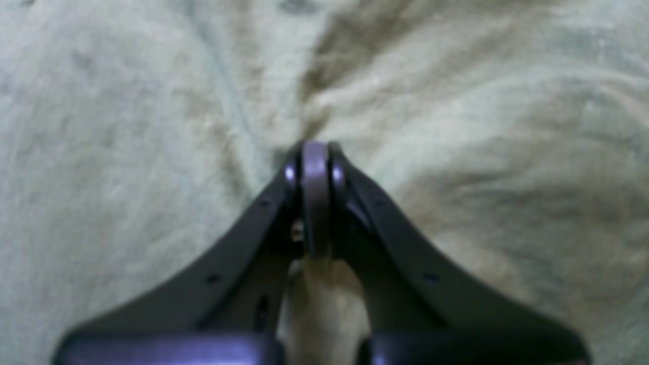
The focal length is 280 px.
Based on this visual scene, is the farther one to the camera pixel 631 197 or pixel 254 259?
pixel 631 197

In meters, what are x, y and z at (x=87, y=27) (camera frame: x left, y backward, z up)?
(0.102, -0.118, 0.067)

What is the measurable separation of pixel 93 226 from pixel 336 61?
125 millimetres

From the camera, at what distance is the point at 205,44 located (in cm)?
12.3

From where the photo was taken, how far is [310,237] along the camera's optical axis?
0.095m

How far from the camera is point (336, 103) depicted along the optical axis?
126 mm

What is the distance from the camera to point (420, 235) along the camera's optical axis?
0.233 ft

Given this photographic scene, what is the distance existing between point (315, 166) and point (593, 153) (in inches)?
5.04

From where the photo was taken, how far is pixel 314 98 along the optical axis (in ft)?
0.410

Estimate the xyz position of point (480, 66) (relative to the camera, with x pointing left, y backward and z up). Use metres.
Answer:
(-0.072, -0.129, 0.054)

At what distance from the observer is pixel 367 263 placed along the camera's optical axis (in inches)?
3.22

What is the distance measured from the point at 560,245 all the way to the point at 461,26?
108 millimetres

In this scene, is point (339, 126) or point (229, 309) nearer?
point (229, 309)

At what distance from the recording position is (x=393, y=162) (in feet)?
0.400

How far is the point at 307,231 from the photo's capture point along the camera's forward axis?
9.5 cm

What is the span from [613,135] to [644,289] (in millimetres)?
72

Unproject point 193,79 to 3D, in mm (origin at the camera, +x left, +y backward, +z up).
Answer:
(58, -122, 45)

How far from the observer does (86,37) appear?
0.118 m

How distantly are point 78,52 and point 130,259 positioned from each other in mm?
91

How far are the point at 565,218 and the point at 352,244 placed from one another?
0.102 m

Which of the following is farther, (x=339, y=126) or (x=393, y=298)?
(x=339, y=126)
